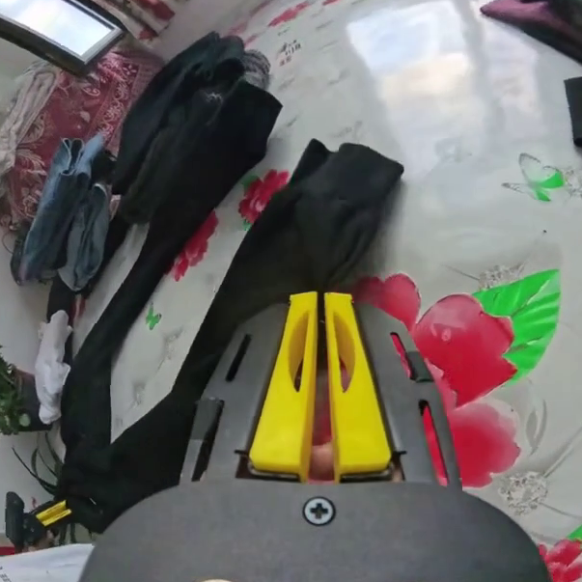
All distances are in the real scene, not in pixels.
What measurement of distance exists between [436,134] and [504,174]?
8.7 cm

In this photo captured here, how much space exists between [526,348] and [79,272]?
96.8cm

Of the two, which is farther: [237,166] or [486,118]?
[237,166]

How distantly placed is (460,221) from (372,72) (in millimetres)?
291

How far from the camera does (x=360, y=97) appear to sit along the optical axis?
1.031 ft

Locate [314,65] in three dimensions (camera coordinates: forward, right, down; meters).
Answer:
(0.411, 0.036, -0.428)

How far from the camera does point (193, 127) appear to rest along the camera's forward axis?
0.386 m

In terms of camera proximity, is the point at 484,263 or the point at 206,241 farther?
the point at 206,241

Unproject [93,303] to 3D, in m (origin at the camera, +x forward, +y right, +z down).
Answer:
(0.723, -0.620, 0.033)

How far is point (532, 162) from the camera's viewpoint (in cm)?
16.9

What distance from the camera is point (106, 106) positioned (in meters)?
1.046

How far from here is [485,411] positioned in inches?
5.94

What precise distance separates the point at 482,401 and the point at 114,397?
63.5 cm

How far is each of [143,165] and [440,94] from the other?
0.508m

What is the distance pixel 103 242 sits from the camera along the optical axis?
0.662m

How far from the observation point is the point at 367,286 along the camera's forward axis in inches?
9.35

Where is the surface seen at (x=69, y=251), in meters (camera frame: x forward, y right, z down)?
(0.627, -0.636, -0.118)

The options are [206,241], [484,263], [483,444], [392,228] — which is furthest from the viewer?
[206,241]

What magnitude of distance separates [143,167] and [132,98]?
1181mm

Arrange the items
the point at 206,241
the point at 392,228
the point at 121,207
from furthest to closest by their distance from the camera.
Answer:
the point at 121,207 → the point at 206,241 → the point at 392,228

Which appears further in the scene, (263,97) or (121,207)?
(121,207)

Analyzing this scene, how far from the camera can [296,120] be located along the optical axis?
378 mm

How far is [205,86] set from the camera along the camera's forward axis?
1.184ft
